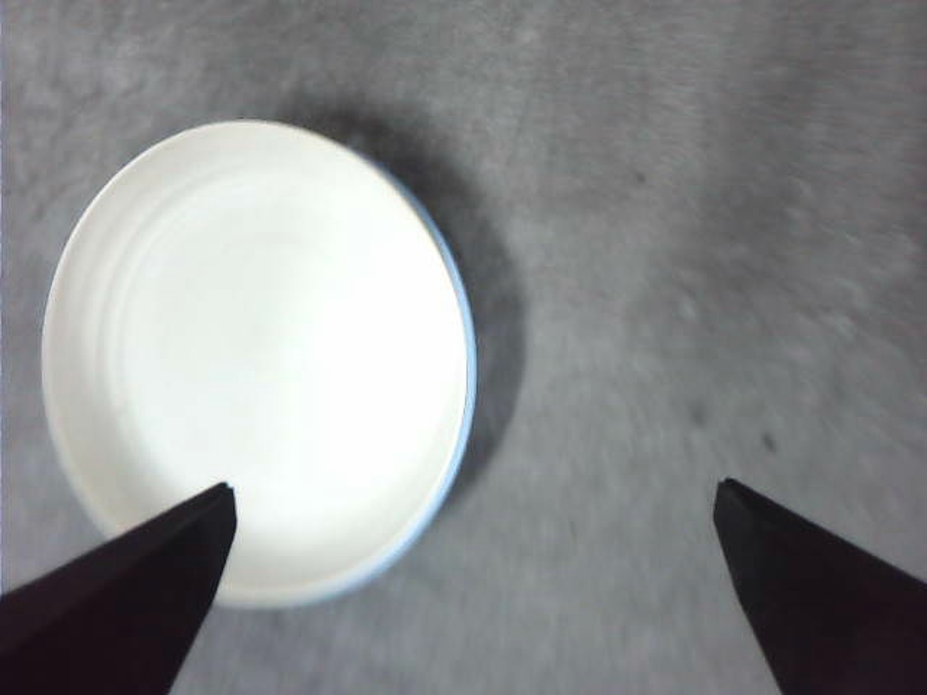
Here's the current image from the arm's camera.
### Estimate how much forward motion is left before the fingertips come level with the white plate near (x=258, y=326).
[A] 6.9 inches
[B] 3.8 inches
A

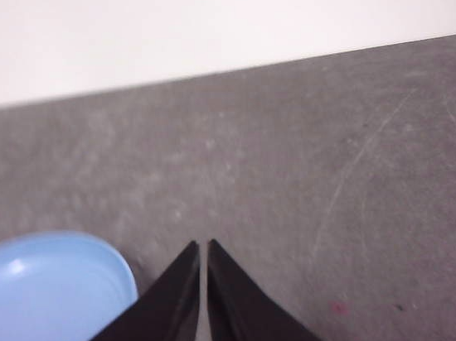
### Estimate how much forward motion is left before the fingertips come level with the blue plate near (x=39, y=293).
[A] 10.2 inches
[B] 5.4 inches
B

